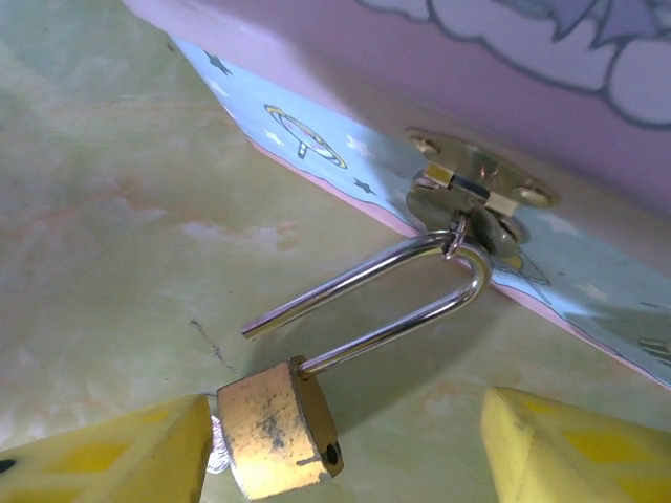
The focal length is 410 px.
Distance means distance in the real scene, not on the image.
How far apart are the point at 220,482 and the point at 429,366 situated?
0.221 ft

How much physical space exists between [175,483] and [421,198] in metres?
0.072

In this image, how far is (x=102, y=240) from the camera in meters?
0.144

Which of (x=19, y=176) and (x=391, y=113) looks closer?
(x=391, y=113)

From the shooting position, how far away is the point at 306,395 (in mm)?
102

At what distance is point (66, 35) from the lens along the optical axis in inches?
6.91

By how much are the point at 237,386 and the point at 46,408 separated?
77mm

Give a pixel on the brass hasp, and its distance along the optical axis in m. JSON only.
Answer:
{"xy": [467, 188], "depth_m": 0.065}

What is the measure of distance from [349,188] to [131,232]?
8.2 centimetres

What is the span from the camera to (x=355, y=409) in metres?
0.112

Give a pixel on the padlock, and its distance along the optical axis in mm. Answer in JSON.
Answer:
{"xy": [277, 428], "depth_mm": 94}

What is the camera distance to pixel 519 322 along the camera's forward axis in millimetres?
110

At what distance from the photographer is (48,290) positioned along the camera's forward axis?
143mm

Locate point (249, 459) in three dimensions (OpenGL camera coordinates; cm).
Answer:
(-2.1, -4.8, -9.4)

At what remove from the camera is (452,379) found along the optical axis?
11.0cm

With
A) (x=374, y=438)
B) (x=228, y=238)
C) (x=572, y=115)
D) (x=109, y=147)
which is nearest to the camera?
(x=572, y=115)

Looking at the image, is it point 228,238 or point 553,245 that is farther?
point 228,238

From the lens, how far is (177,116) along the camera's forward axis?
151 millimetres

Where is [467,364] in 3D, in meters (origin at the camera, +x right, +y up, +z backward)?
(0.035, -0.030, -0.110)

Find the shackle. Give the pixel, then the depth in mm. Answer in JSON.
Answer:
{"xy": [388, 331], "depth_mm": 103}
